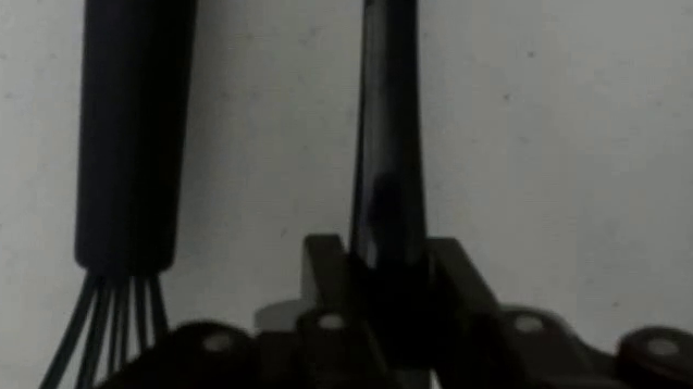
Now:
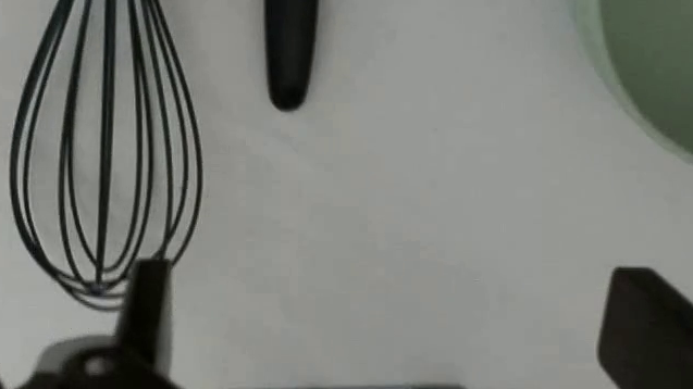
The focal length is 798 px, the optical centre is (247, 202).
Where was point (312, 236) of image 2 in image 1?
out of view
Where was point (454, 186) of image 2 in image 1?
out of view
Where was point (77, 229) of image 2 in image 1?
out of view
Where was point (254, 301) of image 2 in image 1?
out of view
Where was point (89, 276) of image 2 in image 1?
out of view
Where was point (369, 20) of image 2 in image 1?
out of view
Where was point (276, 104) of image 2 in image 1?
out of view
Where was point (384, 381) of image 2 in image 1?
out of view
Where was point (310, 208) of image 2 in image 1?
out of view
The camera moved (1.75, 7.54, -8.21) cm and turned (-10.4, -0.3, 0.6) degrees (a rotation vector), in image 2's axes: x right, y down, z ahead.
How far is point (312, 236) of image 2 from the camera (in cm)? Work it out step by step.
Same point in image 1: out of view, so can't triangulate
Depth ≈ 32.7 cm
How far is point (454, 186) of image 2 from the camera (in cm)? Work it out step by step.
Same point in image 1: out of view, so can't triangulate
Depth ≈ 31.9 cm
